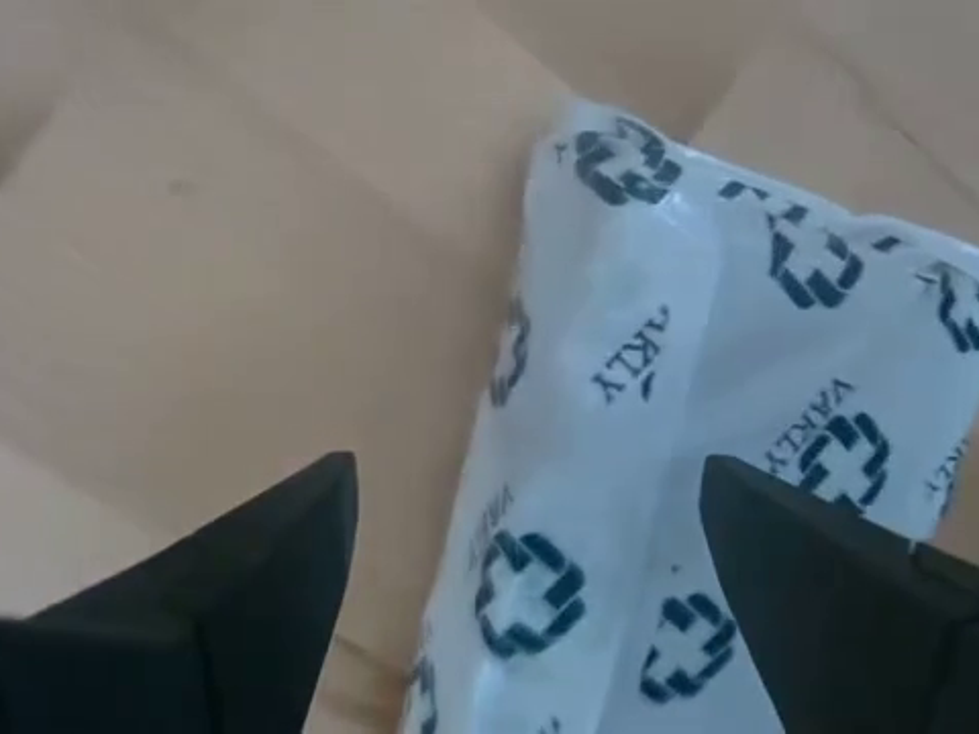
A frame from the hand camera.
Q: Side offset from my fingertips to the white soft packet?
A: 1.4 inches right
Q: Up or down, going by the wrist camera, to point the end effector at the white soft packet?
A: Up
Q: how far do I still have to push forward to be even with the white soft packet
A: 0.5 inches
